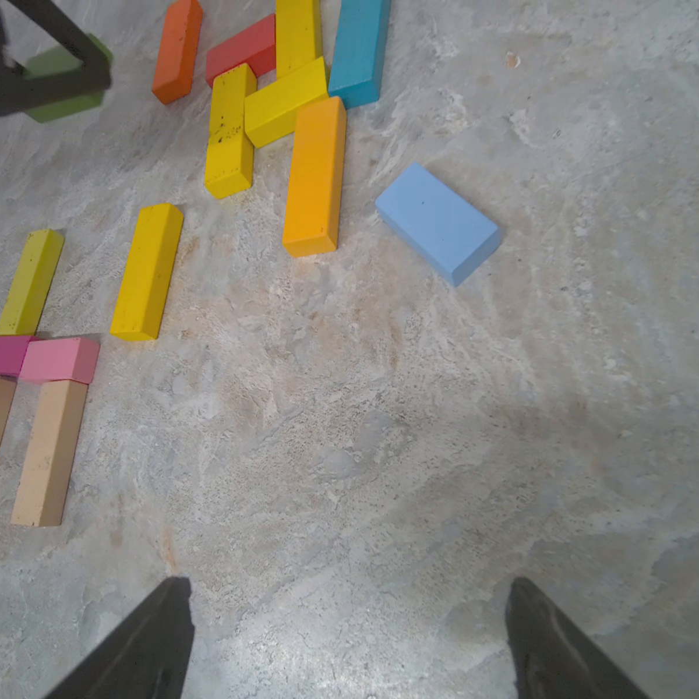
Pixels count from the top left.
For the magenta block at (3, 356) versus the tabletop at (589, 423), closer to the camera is the tabletop.
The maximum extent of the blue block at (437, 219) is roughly 6.2 cm.
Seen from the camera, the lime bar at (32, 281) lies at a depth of 32.3 cm.
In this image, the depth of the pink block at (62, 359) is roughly 28.0 cm.
